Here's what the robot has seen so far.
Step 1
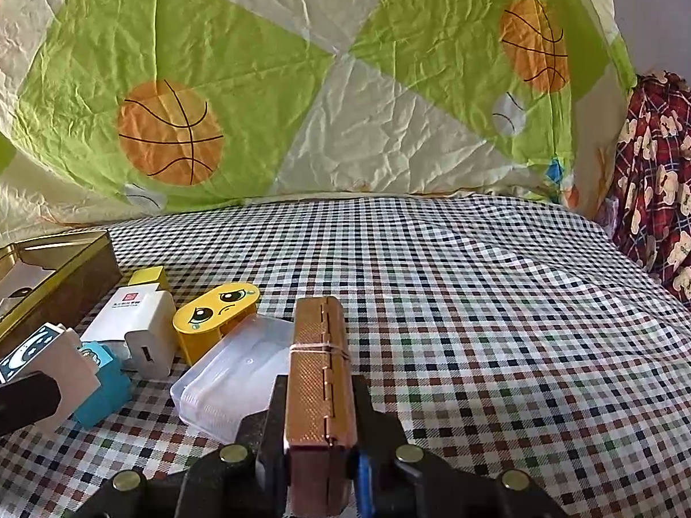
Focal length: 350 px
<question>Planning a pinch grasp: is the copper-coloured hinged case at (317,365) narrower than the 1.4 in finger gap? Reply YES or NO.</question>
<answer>YES</answer>
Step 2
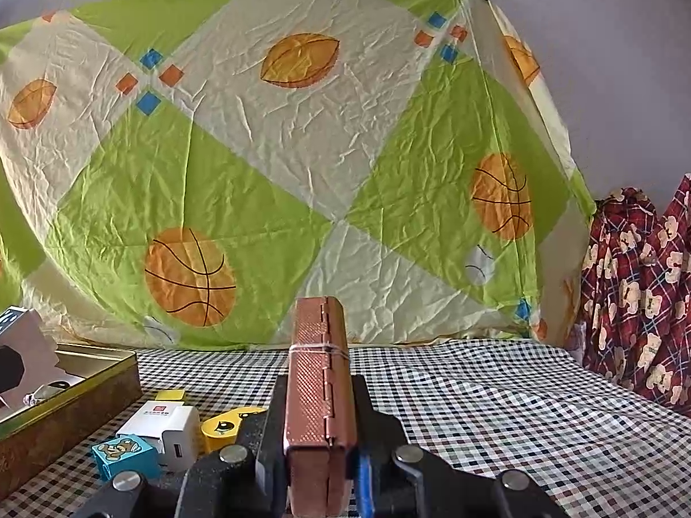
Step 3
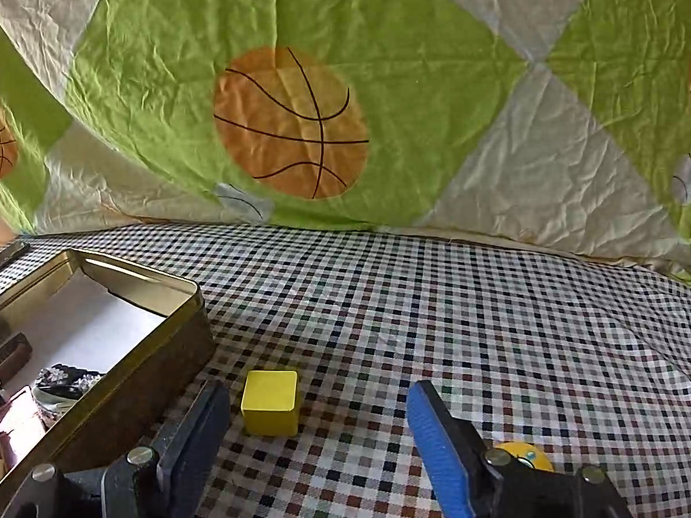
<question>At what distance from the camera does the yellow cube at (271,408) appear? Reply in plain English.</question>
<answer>Somewhere near 7 in.</answer>
